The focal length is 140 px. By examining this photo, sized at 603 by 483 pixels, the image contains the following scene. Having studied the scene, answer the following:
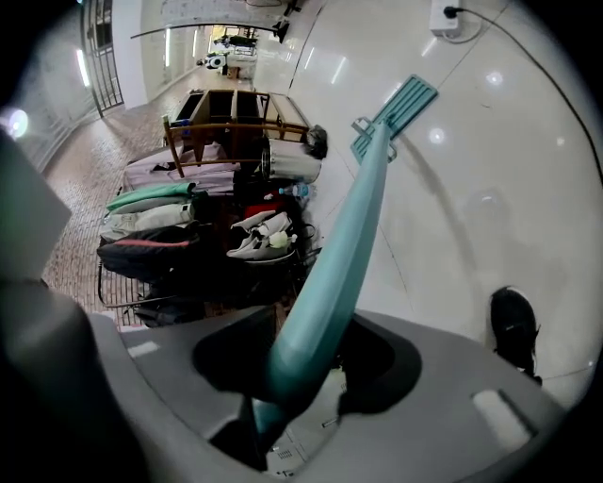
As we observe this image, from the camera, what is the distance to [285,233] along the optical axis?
72.2cm

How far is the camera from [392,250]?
0.424 m

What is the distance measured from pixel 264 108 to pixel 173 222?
1369 millimetres

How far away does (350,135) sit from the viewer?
19.42 inches

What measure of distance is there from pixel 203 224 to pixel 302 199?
2.101 ft

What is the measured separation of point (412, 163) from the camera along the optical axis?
321 mm

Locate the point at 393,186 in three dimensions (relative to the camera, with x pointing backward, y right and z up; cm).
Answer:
(-39.0, 28.6, 16.3)

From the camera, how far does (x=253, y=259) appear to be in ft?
2.441

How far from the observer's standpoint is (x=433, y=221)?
29.8 centimetres

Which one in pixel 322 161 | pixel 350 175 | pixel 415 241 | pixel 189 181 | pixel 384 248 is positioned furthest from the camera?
pixel 189 181

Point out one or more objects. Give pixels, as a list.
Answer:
- teal grip [326,274]

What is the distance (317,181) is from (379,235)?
0.463 metres

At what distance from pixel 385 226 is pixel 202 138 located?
1.116 meters

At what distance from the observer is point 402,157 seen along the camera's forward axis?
0.341 m

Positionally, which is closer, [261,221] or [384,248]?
[384,248]

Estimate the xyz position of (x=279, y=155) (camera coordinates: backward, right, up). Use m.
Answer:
(-0.621, -0.112, 0.397)

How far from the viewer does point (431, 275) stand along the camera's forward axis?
310 millimetres
